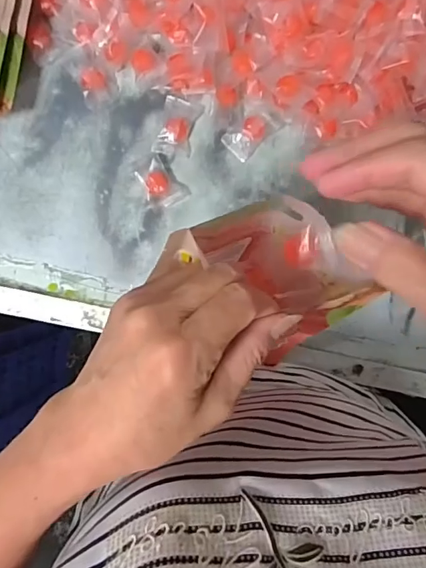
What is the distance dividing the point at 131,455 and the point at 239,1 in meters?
0.390

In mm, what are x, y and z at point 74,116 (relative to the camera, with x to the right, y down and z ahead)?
(-132, -161, 437)

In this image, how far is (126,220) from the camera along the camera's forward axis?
43.9 centimetres

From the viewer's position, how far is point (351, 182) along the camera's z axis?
190 millimetres

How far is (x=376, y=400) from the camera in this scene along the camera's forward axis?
444 mm

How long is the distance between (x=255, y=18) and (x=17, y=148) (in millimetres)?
256

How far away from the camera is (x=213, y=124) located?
43.9 cm

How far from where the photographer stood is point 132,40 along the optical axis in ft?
1.399

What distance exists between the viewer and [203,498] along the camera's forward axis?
0.232 m

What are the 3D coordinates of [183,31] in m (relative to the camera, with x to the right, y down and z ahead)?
(-0.027, -0.233, 0.413)

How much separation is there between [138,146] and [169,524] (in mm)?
334

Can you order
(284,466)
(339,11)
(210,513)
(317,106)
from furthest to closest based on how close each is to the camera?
(317,106), (339,11), (284,466), (210,513)

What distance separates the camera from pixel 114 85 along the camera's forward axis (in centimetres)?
43.3

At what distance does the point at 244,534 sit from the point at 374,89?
1.239ft

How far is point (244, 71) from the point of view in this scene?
0.421 meters

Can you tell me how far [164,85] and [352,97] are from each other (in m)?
0.179

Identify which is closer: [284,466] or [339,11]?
[284,466]

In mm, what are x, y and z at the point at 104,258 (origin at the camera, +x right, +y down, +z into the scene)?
(-104, -25, 439)

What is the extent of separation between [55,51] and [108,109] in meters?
0.070

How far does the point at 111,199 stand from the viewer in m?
0.438

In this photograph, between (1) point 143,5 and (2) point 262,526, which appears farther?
(1) point 143,5

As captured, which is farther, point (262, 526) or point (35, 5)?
point (35, 5)

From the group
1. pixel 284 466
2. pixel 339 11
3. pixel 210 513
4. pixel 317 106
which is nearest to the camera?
pixel 210 513
